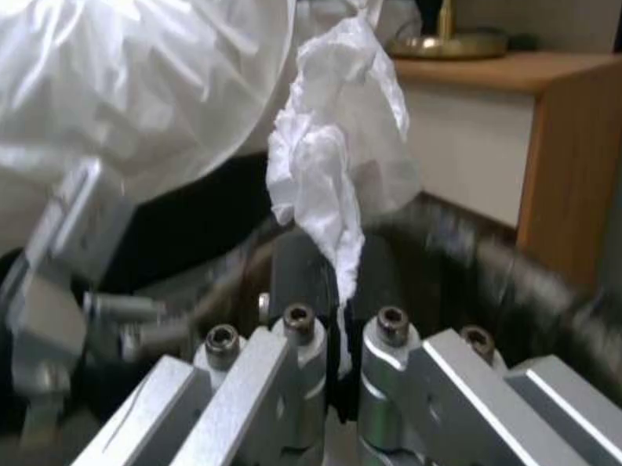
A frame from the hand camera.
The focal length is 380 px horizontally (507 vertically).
The surface at (212, 90) and the surface at (573, 58) sit about 24.7 inches from each other.
Taking depth into account, the surface at (602, 142) and the surface at (77, 114) are 31.7 inches apart.
Measured from the camera, the surface at (62, 149) is 18.0 inches away.
The estimated distance from the surface at (513, 146) to the surface at (223, 242) is 19.4 inches.
Along the camera's viewing axis, the surface at (602, 142) is 25.8 inches out.
The surface at (212, 90) is at a depth of 21.5 inches.
